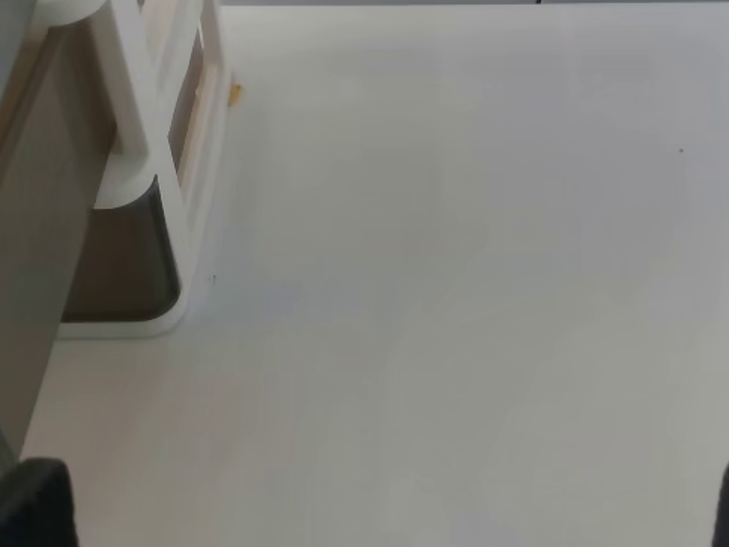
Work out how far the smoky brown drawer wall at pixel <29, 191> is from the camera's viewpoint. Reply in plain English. Somewhere near 30.1 centimetres.
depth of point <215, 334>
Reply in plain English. Point <215, 334> sits about 46.0 centimetres away.
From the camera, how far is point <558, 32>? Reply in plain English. 62.2 centimetres from the camera.
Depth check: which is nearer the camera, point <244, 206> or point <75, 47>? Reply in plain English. Point <75, 47>, I think.
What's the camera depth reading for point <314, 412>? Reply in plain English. Approximately 43.2 centimetres.
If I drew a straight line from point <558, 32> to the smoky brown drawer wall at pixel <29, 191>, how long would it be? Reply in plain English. Best guess: 42.4 centimetres.
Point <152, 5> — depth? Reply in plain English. I'd estimate 44.6 centimetres.
